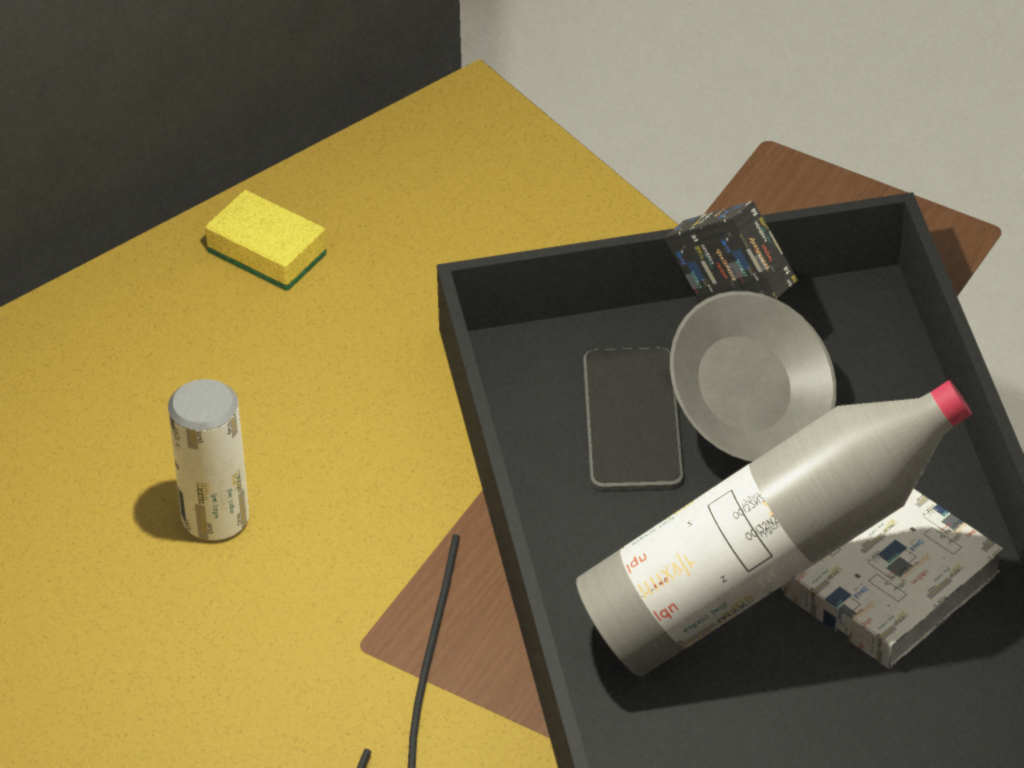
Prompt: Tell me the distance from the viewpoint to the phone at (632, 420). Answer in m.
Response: About 2.74 meters

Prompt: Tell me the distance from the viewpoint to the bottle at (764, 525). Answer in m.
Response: About 2.48 meters

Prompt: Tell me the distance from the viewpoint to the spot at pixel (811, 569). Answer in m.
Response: About 2.60 meters

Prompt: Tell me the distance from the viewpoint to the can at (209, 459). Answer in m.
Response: About 2.60 meters

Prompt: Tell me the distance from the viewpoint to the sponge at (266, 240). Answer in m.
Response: About 2.86 meters

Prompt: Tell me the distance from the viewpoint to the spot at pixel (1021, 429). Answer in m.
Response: About 3.89 meters

